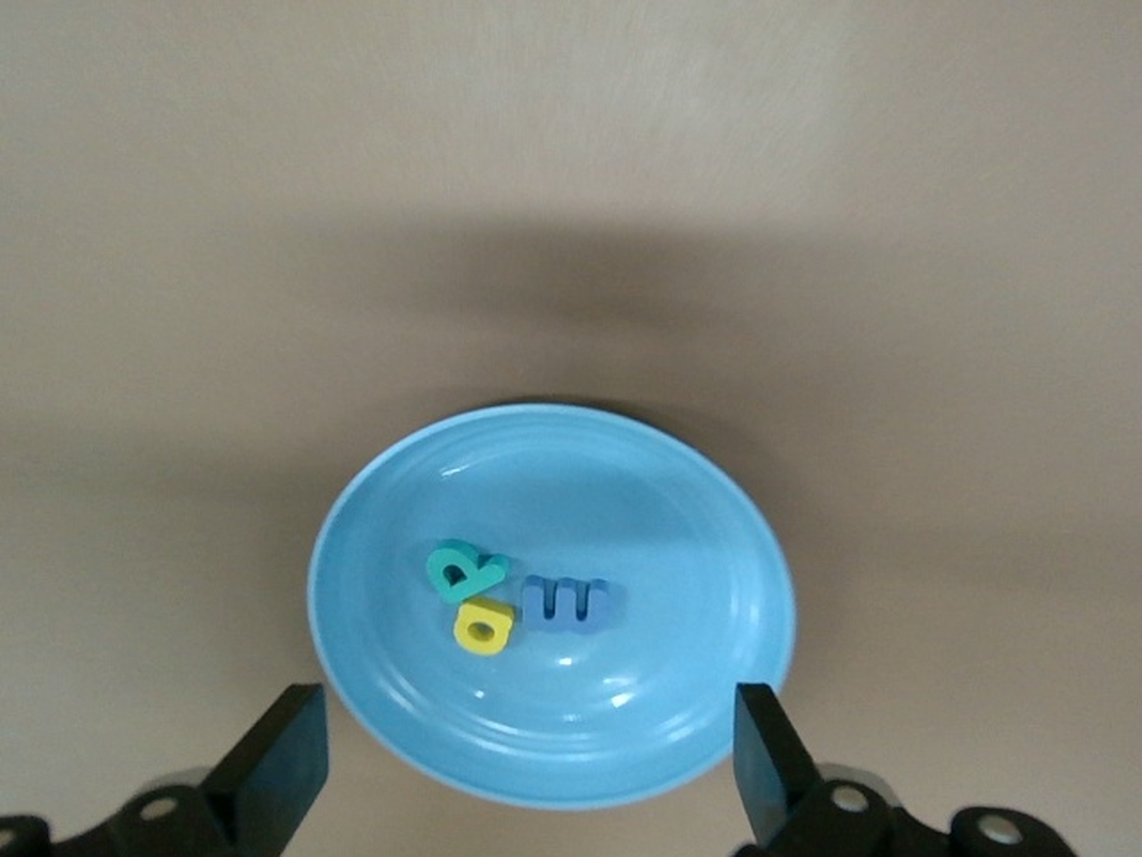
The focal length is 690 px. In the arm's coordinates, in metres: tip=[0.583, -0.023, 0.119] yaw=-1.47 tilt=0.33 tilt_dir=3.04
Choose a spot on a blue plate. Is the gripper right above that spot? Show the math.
Blue plate: pixel (609, 715)
Spot straight below the gripper: (570, 471)
Offset right in the picture ≈ 0.016 m
Offset up in the picture ≈ -0.122 m
Picture right, in the arm's axes = (cos(yaw), sin(yaw)) = (cos(-1.47), sin(-1.47)) = (0.101, -0.995)
Picture up, in the arm's axes = (-sin(yaw), cos(yaw)) = (0.995, 0.101)
Move = offset right * picture right + offset up * picture up = 0.016 * (0.101, -0.995) + (-0.122) * (0.995, 0.101) = (-0.120, -0.028) m
Target = tip + move = (0.583, -0.023) + (-0.120, -0.028) = (0.463, -0.051) m
Length of the move = sqrt((-0.120)^2 + (-0.028)^2) = 0.123 m
Lined up (within 0.02 m)? 0.123 >= 0.02, so no
